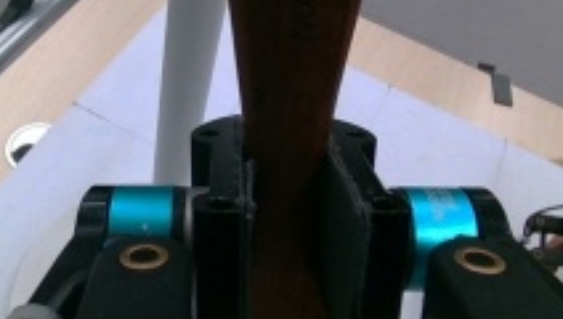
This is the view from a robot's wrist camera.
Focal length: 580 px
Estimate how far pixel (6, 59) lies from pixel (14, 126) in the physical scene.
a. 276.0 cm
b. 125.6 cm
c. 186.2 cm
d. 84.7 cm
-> d. 84.7 cm
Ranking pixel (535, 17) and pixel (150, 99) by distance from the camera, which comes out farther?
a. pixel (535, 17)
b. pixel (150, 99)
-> a. pixel (535, 17)
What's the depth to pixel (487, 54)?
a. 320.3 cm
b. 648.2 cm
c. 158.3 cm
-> c. 158.3 cm
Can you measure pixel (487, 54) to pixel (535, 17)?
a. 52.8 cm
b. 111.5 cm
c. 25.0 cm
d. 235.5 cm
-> c. 25.0 cm
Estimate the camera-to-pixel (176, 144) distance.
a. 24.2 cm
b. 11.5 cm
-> a. 24.2 cm
